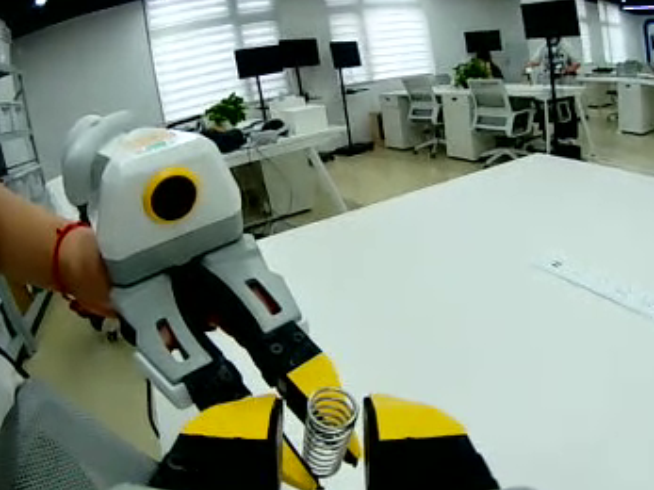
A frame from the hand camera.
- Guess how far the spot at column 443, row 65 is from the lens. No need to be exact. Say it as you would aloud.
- Five thousand three hundred forty-three millimetres.
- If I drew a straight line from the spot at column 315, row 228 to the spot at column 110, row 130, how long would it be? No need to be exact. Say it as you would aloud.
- Seven hundred millimetres.
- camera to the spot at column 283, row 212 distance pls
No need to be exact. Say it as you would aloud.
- Three thousand two hundred sixteen millimetres.
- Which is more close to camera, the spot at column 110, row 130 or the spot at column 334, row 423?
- The spot at column 334, row 423.
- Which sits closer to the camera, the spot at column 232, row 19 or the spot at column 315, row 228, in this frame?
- The spot at column 315, row 228.
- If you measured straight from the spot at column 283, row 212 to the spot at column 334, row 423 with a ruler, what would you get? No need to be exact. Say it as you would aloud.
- Three thousand one hundred six millimetres.
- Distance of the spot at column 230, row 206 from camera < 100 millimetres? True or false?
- False.
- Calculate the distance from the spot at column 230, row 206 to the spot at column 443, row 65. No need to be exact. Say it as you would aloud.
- Six thousand seventy-two millimetres.
